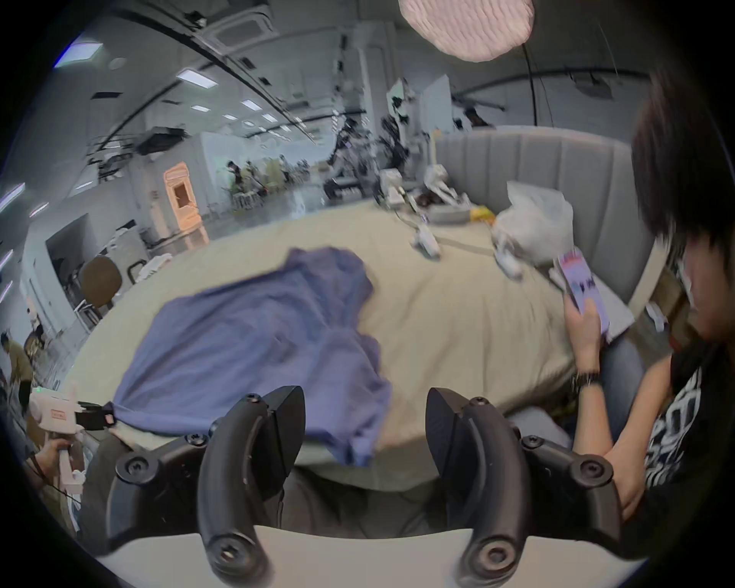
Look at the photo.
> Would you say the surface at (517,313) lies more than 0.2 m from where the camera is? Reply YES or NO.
YES
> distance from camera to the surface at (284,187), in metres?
6.149
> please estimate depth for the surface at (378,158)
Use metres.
3.829
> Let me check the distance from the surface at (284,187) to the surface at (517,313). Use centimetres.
739.8
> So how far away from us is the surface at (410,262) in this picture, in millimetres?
508
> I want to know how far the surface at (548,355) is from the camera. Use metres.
0.241
